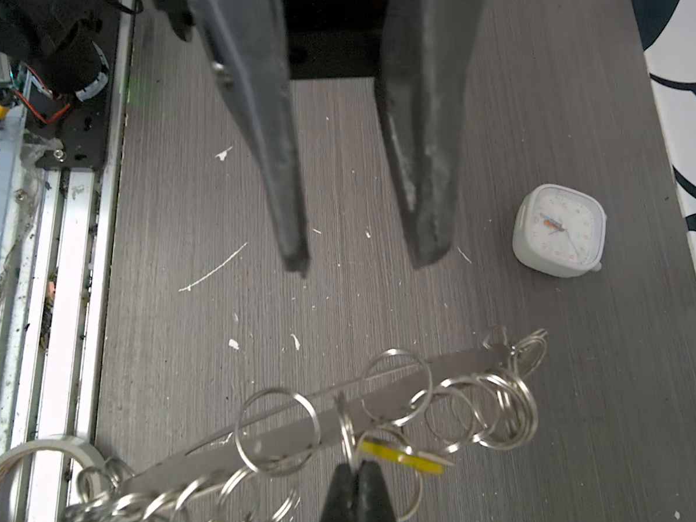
1. What width must the gripper clear to close on the white clock @ (562, 220)?
9.8 centimeters
2. Guess how far the yellow tag @ (395, 454) is from the lens.
10.8 centimeters
3. From where this photo was taken, how far away is the white clock @ (562, 220)?
45.4 centimeters
